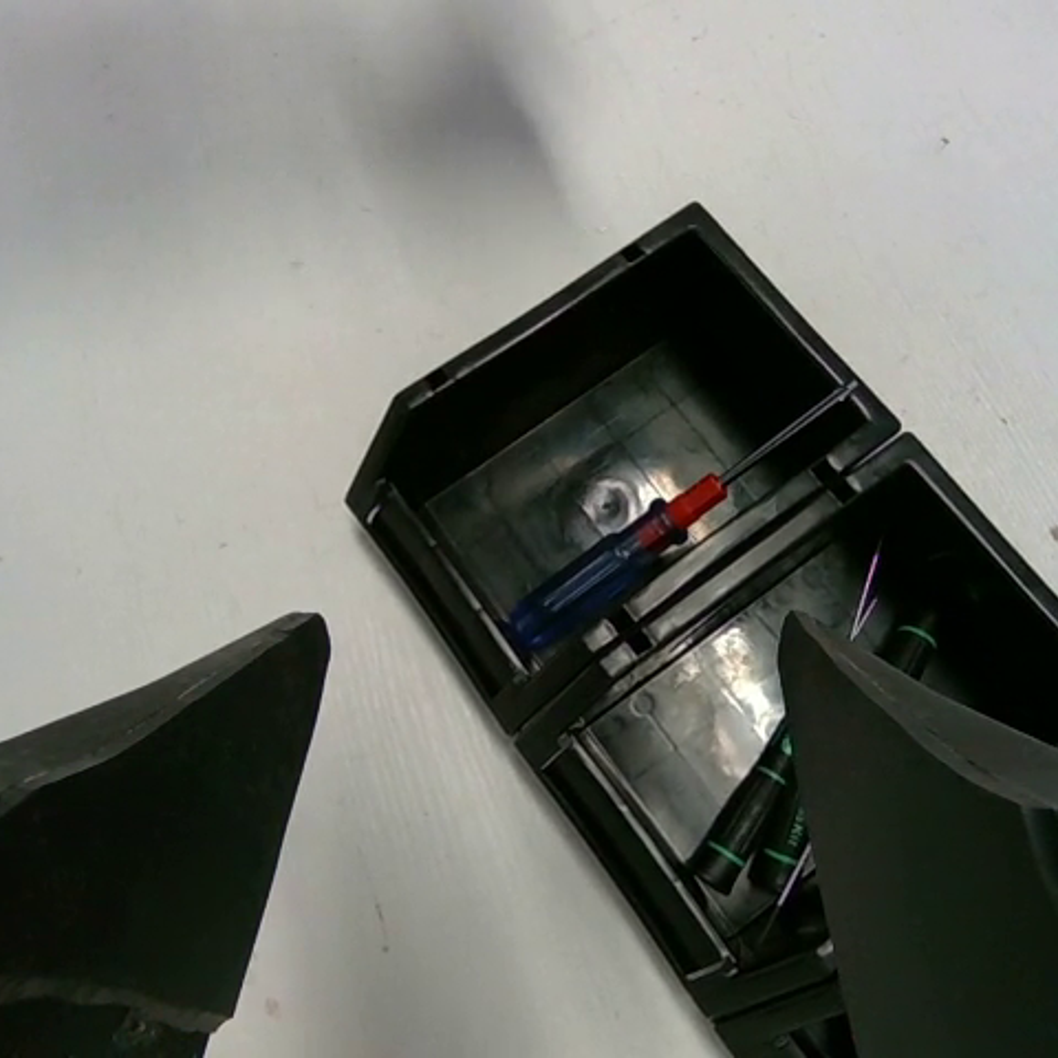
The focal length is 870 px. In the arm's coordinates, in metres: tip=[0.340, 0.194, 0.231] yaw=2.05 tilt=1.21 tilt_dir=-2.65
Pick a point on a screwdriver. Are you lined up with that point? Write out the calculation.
Screwdriver: pixel (602, 578)
Spot straight below the gripper: (575, 736)
Gap right in the picture ~ 0.009 m
Gap up in the picture ~ 0.062 m
Picture right, in the arm's axes = (cos(yaw), sin(yaw)) = (cos(2.05), sin(2.05)) = (-0.461, 0.887)
Picture up, in the arm's axes = (-sin(yaw), cos(yaw)) = (-0.887, -0.461)
Move = gap right * picture right + gap up * picture up = 0.009 * (-0.461, 0.887) + 0.062 * (-0.887, -0.461) = (-0.059, -0.021) m
New position = tip + move = (0.340, 0.194) + (-0.059, -0.021) = (0.281, 0.173) m
Length of the move = sqrt((-0.059)**2 + (-0.021)**2) = 0.063 m
Lined up (within 0.02 m)? 0.063 >= 0.02, so no
